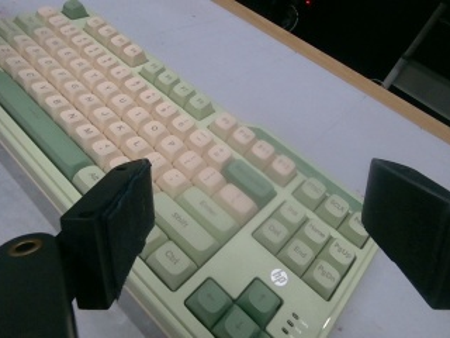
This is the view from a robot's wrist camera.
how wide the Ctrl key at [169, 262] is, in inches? 0.9 inches wide.
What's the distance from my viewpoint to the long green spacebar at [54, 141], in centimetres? Approximately 19.6 centimetres.
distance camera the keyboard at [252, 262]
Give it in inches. Somewhere near 7.0 inches.
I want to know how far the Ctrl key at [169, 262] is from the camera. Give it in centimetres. About 16.1 centimetres.
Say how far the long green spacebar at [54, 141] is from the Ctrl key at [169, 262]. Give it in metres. About 0.111 metres, straight-line.
